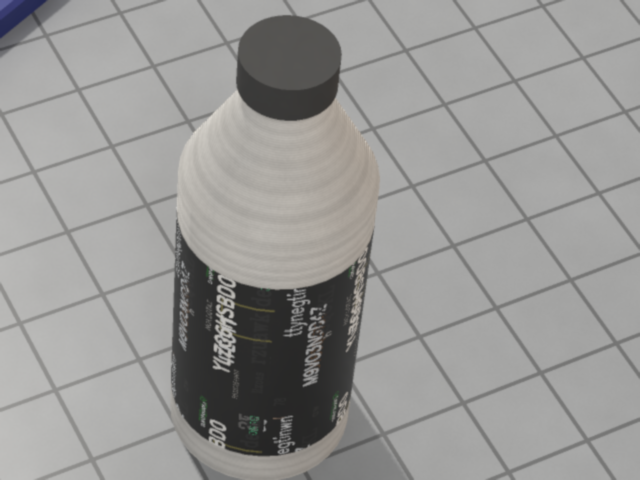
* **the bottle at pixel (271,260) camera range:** 681 mm
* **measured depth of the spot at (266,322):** 705 mm
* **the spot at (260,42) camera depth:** 658 mm
